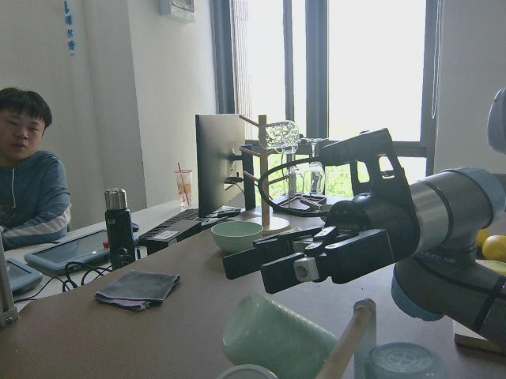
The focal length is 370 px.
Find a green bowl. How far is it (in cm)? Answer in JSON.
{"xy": [232, 241], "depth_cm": 88.5}
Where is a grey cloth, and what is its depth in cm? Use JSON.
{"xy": [139, 288], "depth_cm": 72.8}
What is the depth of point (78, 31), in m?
2.473
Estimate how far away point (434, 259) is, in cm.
39.1
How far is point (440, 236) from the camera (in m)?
0.357
